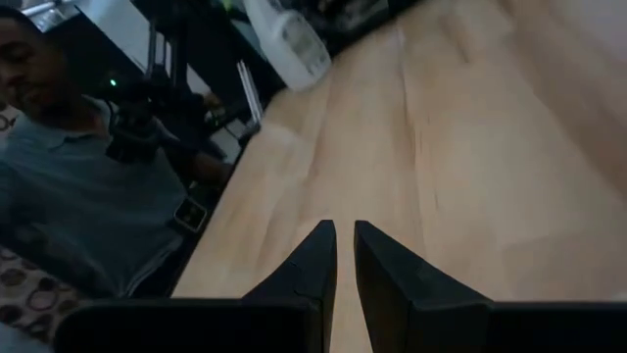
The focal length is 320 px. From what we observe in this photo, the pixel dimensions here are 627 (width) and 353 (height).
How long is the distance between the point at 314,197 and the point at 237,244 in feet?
0.389

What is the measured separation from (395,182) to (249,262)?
0.596 feet

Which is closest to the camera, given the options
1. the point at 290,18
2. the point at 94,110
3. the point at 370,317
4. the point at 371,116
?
the point at 370,317

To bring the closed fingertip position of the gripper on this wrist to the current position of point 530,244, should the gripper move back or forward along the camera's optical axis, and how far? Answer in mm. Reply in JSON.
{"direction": "forward", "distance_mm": 78}

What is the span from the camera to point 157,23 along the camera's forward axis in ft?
2.780

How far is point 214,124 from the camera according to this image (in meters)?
0.901

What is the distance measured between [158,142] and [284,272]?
0.784 m

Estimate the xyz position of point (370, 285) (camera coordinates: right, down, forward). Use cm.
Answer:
(1.5, 2.9, 8.7)

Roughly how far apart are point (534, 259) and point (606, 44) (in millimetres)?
203

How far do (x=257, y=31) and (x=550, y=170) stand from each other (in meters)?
0.551

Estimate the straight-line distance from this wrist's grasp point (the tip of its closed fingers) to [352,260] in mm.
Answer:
163

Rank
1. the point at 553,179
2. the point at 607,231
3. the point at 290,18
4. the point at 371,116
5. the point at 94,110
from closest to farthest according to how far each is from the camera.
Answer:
the point at 607,231 < the point at 553,179 < the point at 371,116 < the point at 290,18 < the point at 94,110

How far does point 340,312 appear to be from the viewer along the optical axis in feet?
0.772

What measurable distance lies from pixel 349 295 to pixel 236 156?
460 millimetres

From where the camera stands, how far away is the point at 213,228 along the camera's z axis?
0.473m

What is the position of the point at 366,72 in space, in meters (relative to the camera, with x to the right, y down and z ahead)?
(0.084, -0.176, 0.530)

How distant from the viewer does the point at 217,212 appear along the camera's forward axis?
51.0 cm

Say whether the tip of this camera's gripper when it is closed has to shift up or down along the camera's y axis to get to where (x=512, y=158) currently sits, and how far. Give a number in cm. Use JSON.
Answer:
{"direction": "up", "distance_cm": 3.3}

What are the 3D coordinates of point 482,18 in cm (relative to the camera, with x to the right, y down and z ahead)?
(21.8, -21.0, 41.4)

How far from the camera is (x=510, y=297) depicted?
0.175 m

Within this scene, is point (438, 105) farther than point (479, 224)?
Yes

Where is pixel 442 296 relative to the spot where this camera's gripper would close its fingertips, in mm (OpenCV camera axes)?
(13, 4, -50)

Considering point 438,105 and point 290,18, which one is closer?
point 438,105

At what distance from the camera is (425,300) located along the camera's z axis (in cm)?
5.9

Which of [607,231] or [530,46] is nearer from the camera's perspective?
[607,231]

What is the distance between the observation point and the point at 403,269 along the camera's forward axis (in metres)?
0.071

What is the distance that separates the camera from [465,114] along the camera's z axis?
11.87 inches
